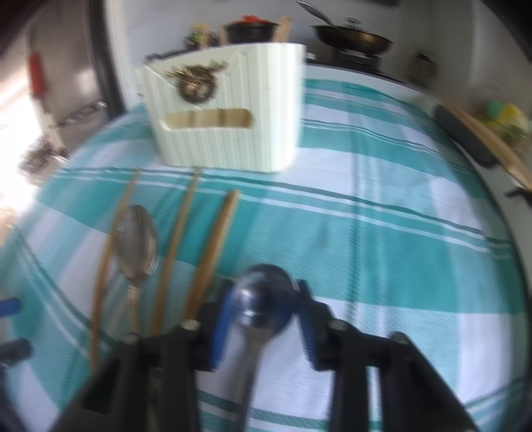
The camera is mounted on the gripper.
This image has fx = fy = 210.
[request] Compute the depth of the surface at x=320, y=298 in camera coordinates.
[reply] Estimated at 0.12 m.
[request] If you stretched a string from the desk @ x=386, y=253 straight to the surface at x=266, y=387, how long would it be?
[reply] The distance is about 0.12 m.
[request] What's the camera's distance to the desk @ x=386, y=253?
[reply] Roughly 0.14 m.
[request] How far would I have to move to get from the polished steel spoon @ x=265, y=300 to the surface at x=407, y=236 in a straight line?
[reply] It's about 0.13 m.
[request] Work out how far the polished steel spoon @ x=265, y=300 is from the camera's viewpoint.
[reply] Approximately 0.10 m.
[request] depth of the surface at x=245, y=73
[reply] Close to 0.13 m.
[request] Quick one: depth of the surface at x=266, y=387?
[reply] 0.08 m, roughly.
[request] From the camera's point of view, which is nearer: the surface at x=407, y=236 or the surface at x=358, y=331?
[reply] It's the surface at x=358, y=331.
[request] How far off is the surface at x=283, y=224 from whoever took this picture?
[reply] Its depth is about 0.16 m.
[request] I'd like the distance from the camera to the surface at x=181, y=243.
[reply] Approximately 0.15 m.
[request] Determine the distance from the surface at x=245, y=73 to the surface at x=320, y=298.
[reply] Straight line: 0.17 m.
